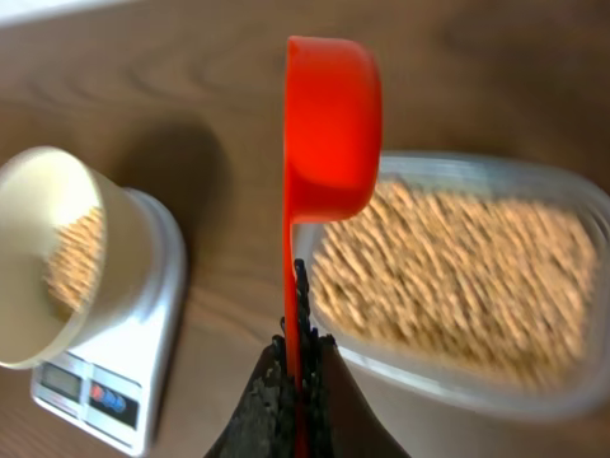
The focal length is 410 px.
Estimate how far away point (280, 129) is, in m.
0.359
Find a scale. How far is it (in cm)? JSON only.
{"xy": [98, 383], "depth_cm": 37.1}
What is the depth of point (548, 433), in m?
0.236
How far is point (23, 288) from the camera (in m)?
0.375
